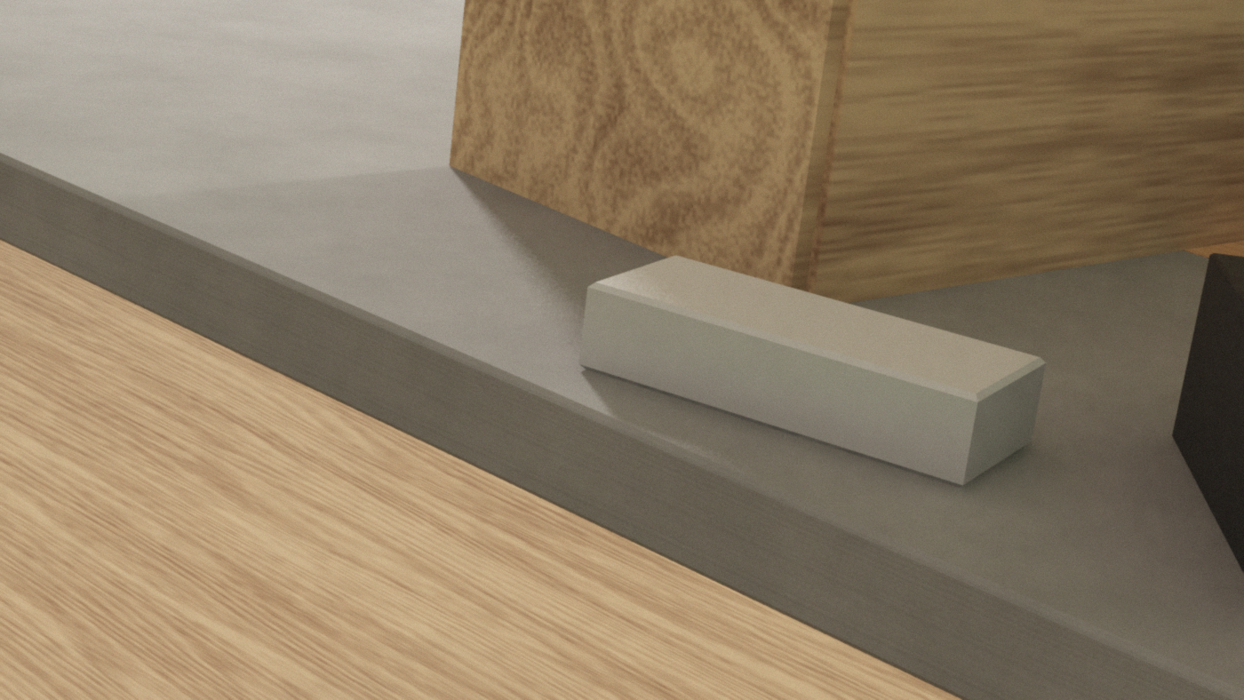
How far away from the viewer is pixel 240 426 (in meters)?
2.717

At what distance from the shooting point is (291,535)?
2.423m

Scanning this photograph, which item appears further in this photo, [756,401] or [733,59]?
[733,59]

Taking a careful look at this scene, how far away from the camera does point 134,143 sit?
0.751 meters

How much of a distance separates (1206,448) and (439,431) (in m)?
0.201

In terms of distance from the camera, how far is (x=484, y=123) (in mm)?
755

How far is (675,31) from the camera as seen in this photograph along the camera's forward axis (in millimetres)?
676

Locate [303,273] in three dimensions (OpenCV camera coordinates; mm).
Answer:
(-92, -22, 631)

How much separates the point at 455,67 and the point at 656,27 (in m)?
0.272

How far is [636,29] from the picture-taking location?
27.16 inches

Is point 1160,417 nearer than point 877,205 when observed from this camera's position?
Yes

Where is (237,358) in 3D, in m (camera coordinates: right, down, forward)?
(-0.523, 0.011, 2.957)

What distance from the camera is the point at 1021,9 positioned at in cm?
67.7

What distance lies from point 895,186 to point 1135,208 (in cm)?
12.9

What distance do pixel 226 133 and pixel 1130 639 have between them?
433 millimetres

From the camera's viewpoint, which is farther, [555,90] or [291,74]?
[291,74]

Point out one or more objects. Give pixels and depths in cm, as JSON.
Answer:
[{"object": "block", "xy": [814, 367], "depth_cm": 53.9}]

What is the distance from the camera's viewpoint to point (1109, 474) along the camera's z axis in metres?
0.548
